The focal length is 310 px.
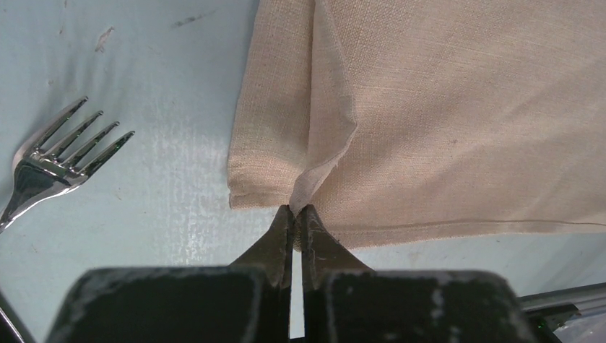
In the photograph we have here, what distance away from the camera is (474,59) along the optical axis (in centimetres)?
16.1

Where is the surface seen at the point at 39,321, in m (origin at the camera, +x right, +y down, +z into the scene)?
(-0.161, 0.092, 0.188)

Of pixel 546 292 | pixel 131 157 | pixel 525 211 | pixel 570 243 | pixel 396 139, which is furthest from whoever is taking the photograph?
pixel 546 292

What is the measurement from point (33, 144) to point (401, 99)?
16.9cm

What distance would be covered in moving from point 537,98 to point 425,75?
89 mm

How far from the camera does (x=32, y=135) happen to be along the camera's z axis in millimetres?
126

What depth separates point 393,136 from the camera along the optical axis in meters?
0.172

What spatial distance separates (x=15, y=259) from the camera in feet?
0.518

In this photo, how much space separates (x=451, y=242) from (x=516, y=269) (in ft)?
0.460

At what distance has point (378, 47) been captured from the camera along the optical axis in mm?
142

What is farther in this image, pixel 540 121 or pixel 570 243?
pixel 570 243

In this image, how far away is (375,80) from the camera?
0.494 feet

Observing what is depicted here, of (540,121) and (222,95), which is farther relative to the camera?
(540,121)

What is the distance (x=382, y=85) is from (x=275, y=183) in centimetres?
7.4

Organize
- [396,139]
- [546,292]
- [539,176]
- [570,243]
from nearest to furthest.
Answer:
[396,139], [539,176], [570,243], [546,292]

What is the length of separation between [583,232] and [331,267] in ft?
1.255

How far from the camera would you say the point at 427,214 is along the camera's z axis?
8.83 inches

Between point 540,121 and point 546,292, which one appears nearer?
point 540,121

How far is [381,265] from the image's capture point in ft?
0.849

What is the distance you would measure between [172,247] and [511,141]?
227mm

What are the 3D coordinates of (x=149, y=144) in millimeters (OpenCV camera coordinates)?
(-71, -12, 143)

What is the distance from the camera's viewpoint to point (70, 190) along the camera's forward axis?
14.5 centimetres

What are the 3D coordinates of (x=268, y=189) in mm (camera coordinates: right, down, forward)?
(-19, 10, 171)
